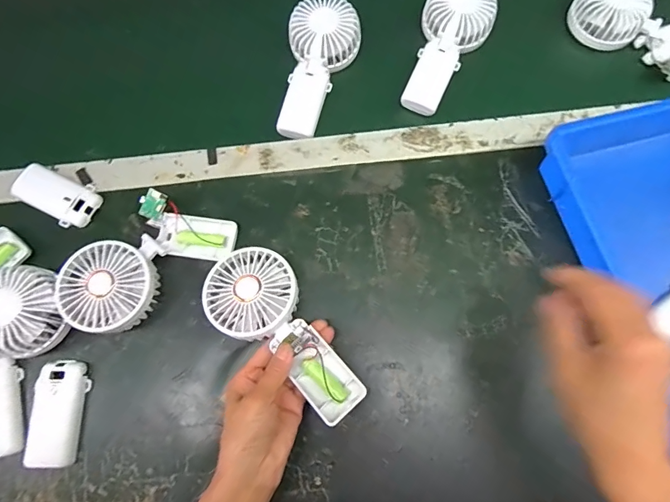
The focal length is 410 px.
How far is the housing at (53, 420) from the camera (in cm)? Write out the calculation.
Edges: (67, 359), (50, 468)
Real size ~ 10.6 cm
Size in pixels = sqrt((67 - 50)**2 + (468 - 359)**2) = 110 px
Depth = focal length * real size / size in pixels = 410 * 10.6 / 110 = 39.5 cm
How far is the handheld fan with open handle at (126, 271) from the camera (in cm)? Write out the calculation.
Edges: (72, 327), (213, 218)
Real size ~ 17.9 cm
Size in pixels = sqrt((213 - 72)**2 + (327 - 218)**2) = 178 px
Depth = focal length * real size / size in pixels = 410 * 17.9 / 178 = 41.2 cm
